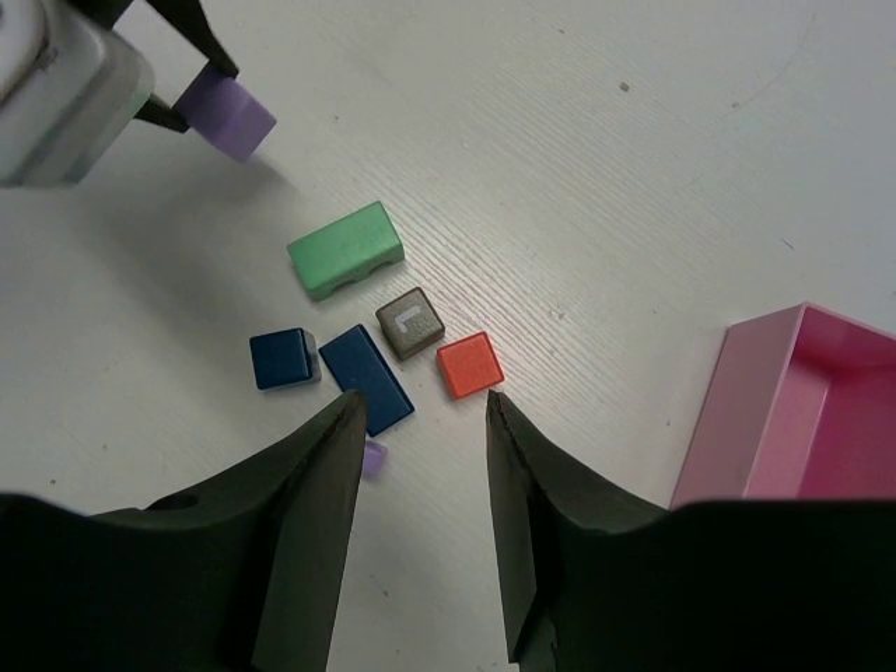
Input: Suppose the planner mirrors the frame horizontally. Which side, right or left, holds the pink tray at (x=798, y=419)?
Output: Left
Input: If this photo were rotated 90 degrees clockwise, would the purple block at (x=216, y=105) end up nearer the bottom or top?
Output: Top
Input: If the gripper and the green bar at (x=338, y=255) were listed in the camera's left-to-right order, would the green bar at (x=338, y=255) come last?
Output: No
